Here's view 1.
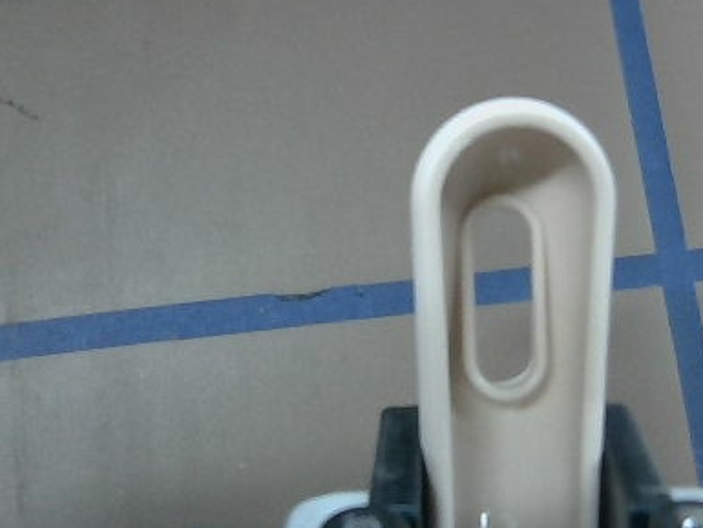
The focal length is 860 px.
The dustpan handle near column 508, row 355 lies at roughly 24.0cm from the camera.
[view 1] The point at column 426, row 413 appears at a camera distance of 13.5cm.
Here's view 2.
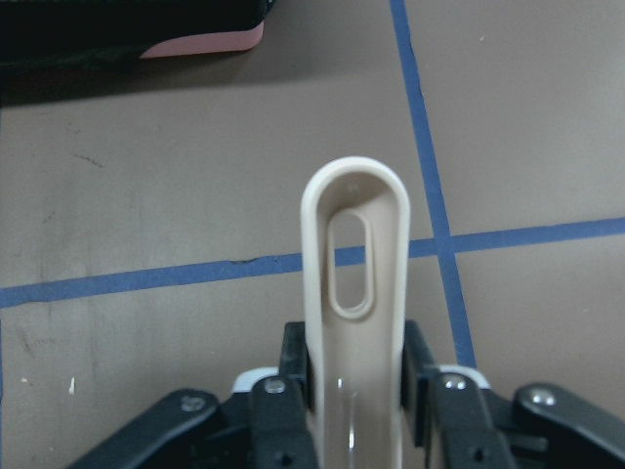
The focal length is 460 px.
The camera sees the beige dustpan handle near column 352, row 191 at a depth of 14.3cm.
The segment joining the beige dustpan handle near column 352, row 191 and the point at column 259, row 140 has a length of 13.0cm.
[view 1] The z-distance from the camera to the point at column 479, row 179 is 14.0cm.
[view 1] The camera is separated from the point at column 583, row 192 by 13.4cm.
